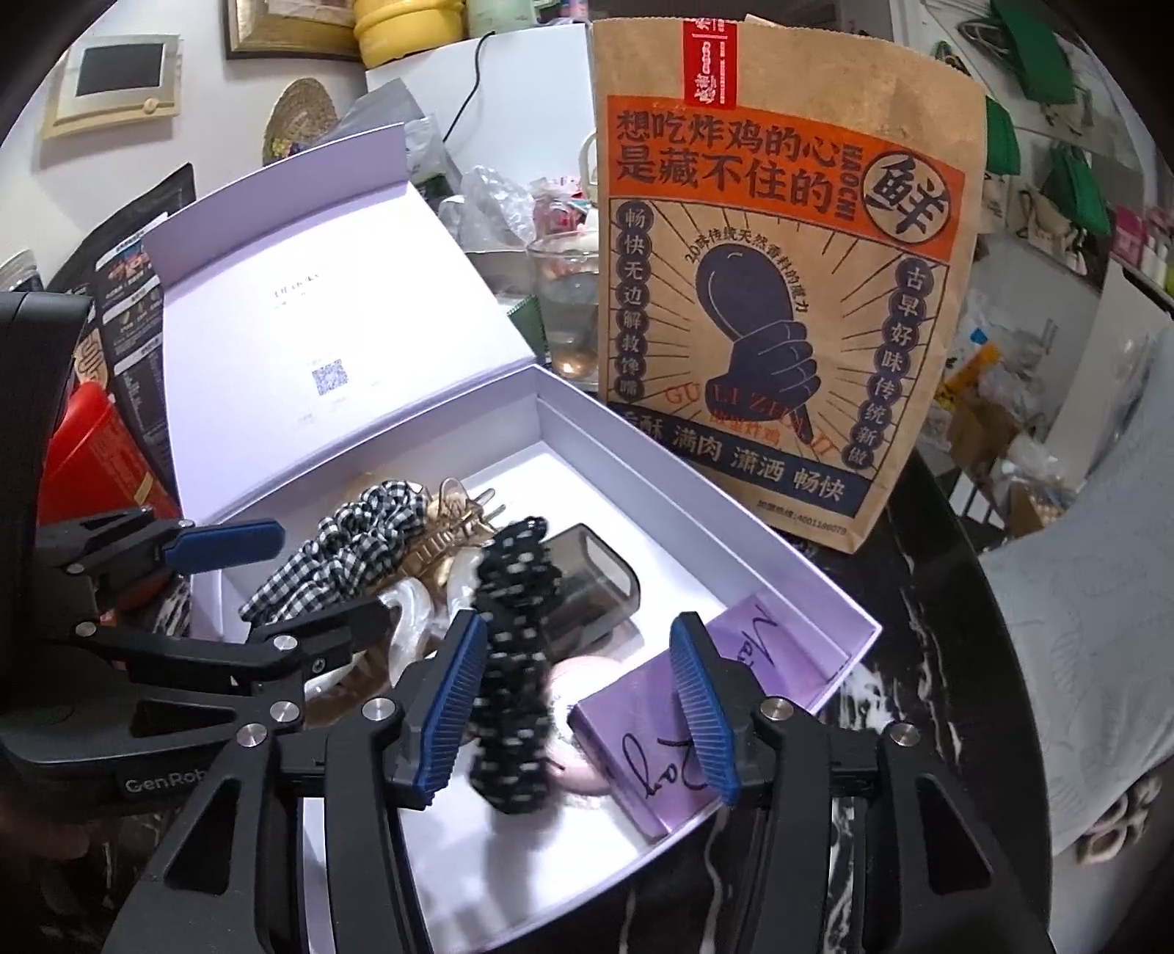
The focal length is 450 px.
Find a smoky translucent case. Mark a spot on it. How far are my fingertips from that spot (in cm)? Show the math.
Where the fingertips would meet: at (581, 625), depth ≈ 12.9 cm
Smoky translucent case: at (588, 580), depth ≈ 16.8 cm
Forward = object depth - fingertip depth = 16.8 - 12.9 = 3.9 cm
Right of the fingertips ≈ 0.3 cm
Down from the fingertips ≈ -0.7 cm
Straight-line distance = √(forward² + right² + down²) = √(3.9² + 0.3² + (-0.7)²) = 4.0 cm
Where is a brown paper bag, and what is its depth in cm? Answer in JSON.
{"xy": [778, 294], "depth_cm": 14.9}
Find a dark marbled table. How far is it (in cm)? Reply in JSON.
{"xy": [918, 588], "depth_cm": 18.5}
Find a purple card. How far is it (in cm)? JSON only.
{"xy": [661, 749], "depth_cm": 11.8}
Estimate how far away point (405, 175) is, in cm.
27.7
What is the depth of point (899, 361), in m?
0.14
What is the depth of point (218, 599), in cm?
17.0
